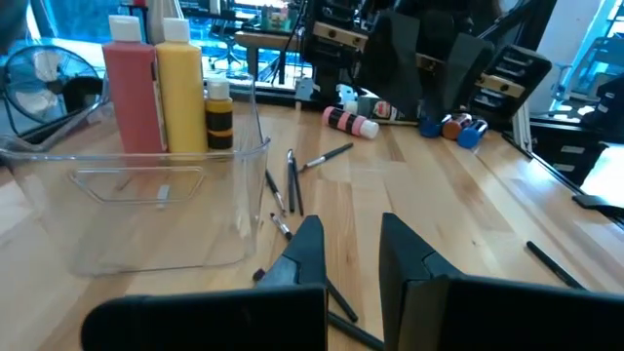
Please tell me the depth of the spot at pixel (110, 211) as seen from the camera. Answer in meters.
0.207 m
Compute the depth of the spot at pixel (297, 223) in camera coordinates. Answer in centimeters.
31.9 cm
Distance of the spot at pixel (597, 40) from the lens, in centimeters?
336.9 cm
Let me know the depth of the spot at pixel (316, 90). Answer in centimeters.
66.3 cm
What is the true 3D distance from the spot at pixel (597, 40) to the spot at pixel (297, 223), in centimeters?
458.8 cm
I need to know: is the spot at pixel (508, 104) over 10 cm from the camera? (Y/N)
Y
